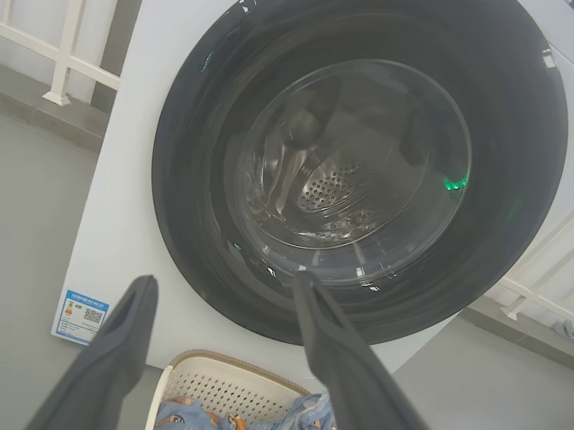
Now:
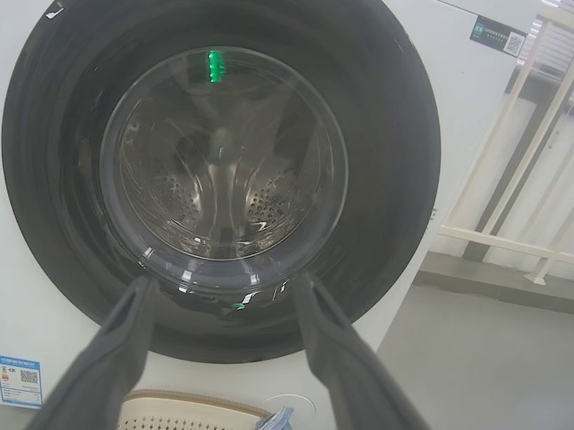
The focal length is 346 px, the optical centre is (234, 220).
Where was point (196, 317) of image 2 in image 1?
[278, 298]
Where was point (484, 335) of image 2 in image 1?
[459, 353]
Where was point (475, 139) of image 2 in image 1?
[566, 202]
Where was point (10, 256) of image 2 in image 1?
[122, 204]
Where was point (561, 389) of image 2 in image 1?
[515, 414]
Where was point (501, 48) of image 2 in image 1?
out of view
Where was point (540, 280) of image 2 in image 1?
[513, 315]
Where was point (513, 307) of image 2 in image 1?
[484, 333]
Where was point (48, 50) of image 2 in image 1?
[252, 26]
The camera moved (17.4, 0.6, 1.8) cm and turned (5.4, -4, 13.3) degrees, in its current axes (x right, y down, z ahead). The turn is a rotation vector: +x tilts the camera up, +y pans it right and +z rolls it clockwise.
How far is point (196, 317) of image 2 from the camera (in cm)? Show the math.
Same point in image 1: (278, 298)
Lens distortion: small
Without the rotation = (278, 298) rotated by (-5.4, 4, -13.3) degrees = (325, 318)
Disparity in x = 325 - 196 = 129 px
Pixels from centre = 325 - 234 = 91 px
Depth = (focal length × move right - pixels from centre × move ahead) / disparity = (346 × 17.4 - 91 × 1.8) / 129 = (6020.4 - 163.8) / 129 = 5856.6 / 129 = 45.4 cm
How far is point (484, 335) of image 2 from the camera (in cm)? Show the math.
Same point in image 1: (459, 353)
Lens distortion: small
Without the rotation = (459, 353) rotated by (-5.4, 4, -13.3) degrees = (535, 336)
Disparity in x = 535 - 484 = 51 px
Pixels from centre = 535 - 234 = 301 px
Depth = (focal length × move right - pixels from centre × move ahead) / disparity = (346 × 17.4 - 301 × 1.8) / 51 = (6020.4 - 541.8) / 51 = 5478.6 / 51 = 107.4 cm
